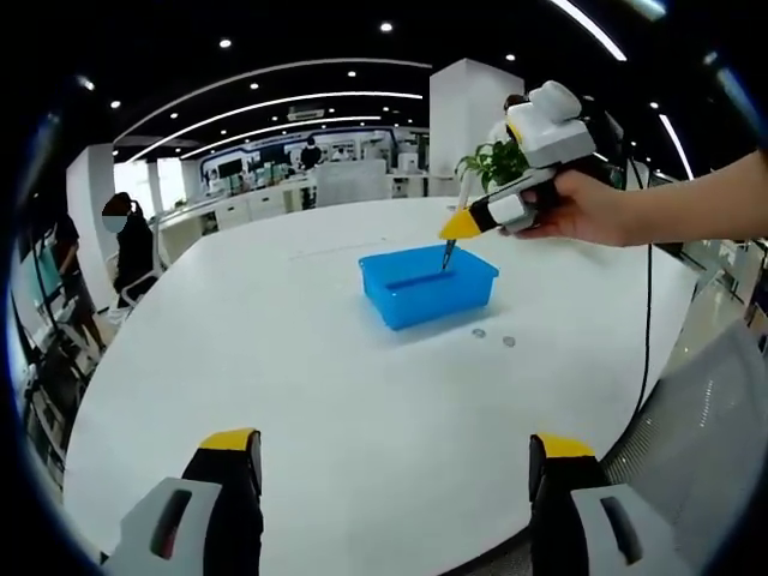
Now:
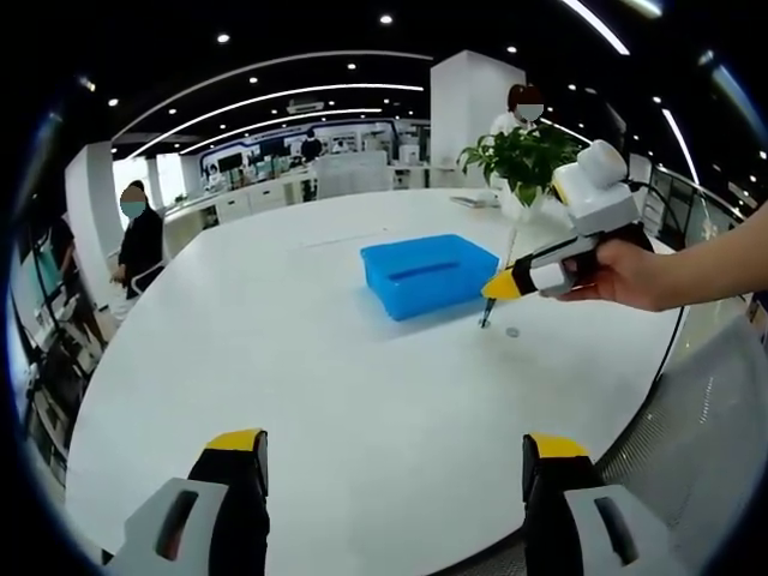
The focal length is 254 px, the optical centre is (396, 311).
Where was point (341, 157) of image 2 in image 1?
[340, 165]
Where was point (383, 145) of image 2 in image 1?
[382, 153]
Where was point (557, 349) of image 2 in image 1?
[553, 357]
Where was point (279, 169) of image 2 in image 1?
[278, 176]
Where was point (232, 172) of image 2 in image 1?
[232, 178]
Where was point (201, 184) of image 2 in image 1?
[201, 189]
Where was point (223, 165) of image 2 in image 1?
[223, 170]
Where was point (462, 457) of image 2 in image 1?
[458, 464]
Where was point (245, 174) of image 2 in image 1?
[245, 180]
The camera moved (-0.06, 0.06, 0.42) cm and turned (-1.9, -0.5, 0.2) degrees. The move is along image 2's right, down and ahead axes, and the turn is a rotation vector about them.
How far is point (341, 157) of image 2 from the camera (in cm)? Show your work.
In image 1: (340, 165)
Lens distortion: too large to triangulate
Depth ≈ 140.7 cm
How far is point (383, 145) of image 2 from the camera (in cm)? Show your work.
In image 1: (382, 153)
Lens distortion: too large to triangulate
Depth ≈ 297.6 cm
